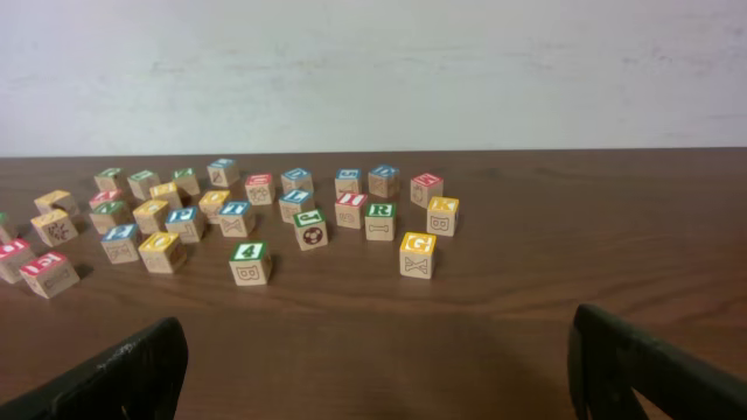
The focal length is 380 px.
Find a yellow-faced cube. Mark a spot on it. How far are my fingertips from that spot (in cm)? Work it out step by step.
Where the fingertips would meet: pixel (368, 347), depth: about 9.5 cm
Yellow-faced cube: pixel (418, 243), depth: about 35.3 cm
Ahead = object depth - fingertip depth = 35.3 - 9.5 = 25.8 cm
Right of the fingertips: about 4.6 cm
Down from the fingertips: about -0.2 cm
Distance = sqrt(ahead^2 + right^2 + down^2) = sqrt(25.8^2 + 4.6^2 + (-0.2)^2) = 26.2 cm
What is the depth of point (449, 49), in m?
0.537
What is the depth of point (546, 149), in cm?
59.2
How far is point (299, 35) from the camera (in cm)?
54.7
